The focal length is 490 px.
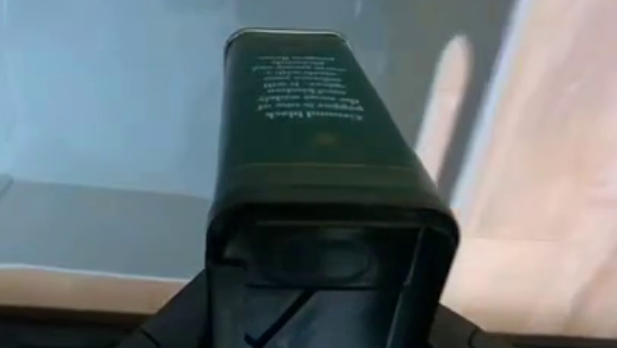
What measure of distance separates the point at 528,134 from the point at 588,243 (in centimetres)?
7.1

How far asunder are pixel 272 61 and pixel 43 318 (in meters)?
0.225

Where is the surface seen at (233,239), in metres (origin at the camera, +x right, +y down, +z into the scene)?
(-0.009, 0.008, 0.060)

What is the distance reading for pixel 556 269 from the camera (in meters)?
0.257

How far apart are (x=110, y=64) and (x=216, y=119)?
4.8 cm

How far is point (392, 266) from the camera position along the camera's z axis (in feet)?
0.211

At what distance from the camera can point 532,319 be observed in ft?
0.895

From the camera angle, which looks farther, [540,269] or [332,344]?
[540,269]

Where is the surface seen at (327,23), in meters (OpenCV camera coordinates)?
(0.006, -0.057, 0.193)

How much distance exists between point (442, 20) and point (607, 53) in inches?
2.56

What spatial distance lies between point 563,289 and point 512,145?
92mm

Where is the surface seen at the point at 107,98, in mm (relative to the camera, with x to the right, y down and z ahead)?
(-84, -32, 200)

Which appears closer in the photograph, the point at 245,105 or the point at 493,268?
the point at 245,105

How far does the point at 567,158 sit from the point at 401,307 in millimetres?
188

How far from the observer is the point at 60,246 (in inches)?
7.64

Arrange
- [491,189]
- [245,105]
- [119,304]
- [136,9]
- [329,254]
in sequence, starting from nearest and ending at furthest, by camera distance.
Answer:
[329,254] < [245,105] < [136,9] < [491,189] < [119,304]

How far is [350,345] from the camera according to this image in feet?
0.228

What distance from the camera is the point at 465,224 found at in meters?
0.241

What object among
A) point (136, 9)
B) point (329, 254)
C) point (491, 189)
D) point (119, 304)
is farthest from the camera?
point (119, 304)

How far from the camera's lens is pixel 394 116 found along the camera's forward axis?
213 mm

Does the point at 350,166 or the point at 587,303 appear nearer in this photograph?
the point at 350,166

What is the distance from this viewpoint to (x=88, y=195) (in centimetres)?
21.7

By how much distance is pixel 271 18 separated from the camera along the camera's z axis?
190 mm
